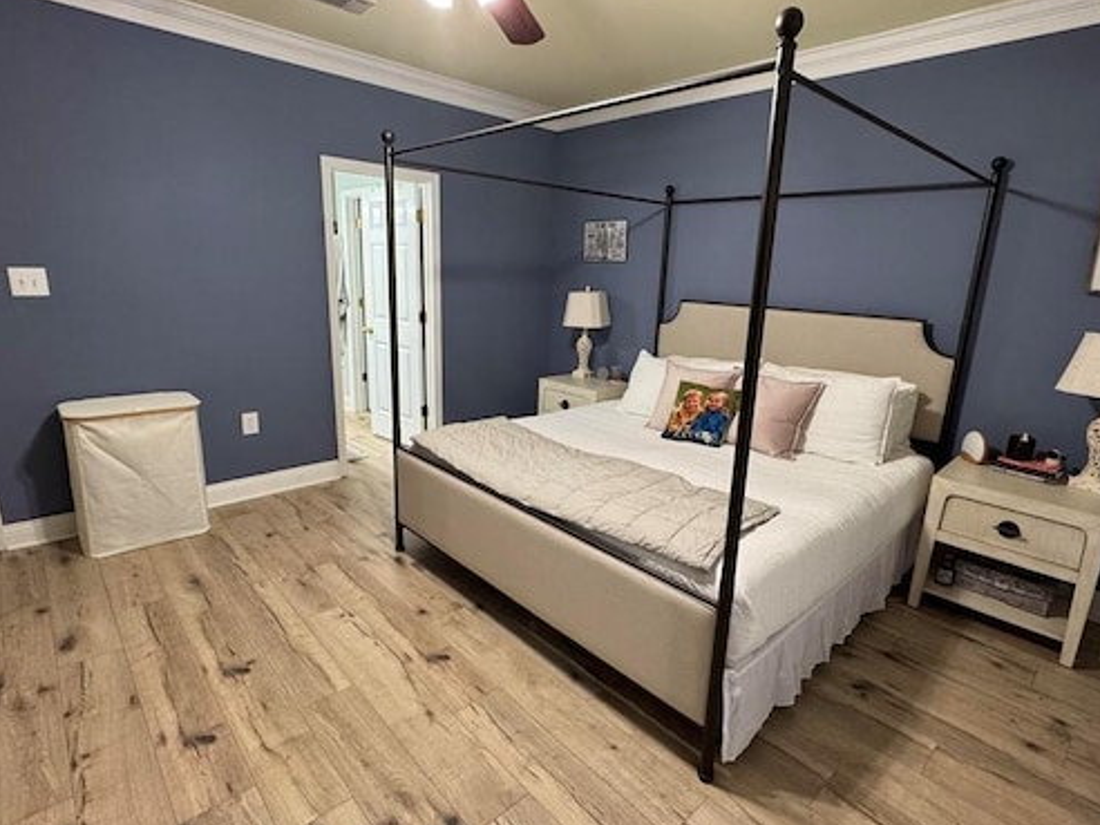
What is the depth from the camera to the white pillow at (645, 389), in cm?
325.8
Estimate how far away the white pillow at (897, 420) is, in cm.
257.2
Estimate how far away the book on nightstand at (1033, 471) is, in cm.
233.2
